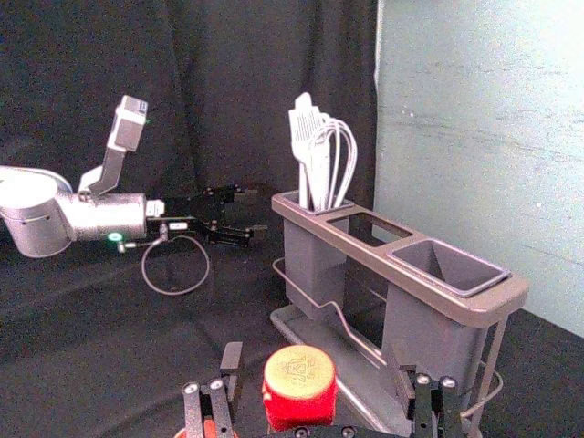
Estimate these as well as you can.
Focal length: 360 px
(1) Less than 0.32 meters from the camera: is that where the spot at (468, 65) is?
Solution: No.
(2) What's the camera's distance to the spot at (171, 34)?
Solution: 0.747 meters.
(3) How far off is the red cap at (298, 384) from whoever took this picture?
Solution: 0.138 meters.
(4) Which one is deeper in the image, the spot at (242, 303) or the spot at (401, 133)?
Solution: The spot at (401, 133).
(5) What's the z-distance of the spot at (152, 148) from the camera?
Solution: 0.799 meters.
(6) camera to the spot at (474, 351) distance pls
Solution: 0.228 meters.
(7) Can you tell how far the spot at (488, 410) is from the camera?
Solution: 0.329 meters.
